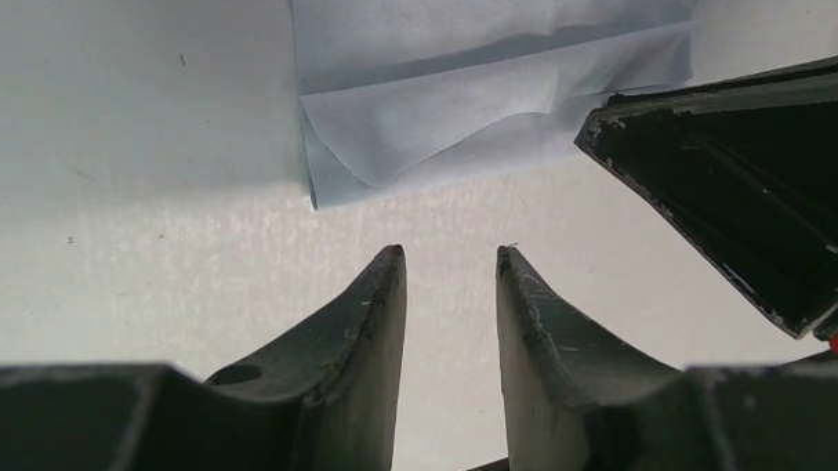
Find the depth of the light blue cloth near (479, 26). Roughly is fine. Say it as you would aloud.
=> Seventeen centimetres.
Is the gripper lined up with the light blue cloth to within 1.1 centimetres?
=> No.
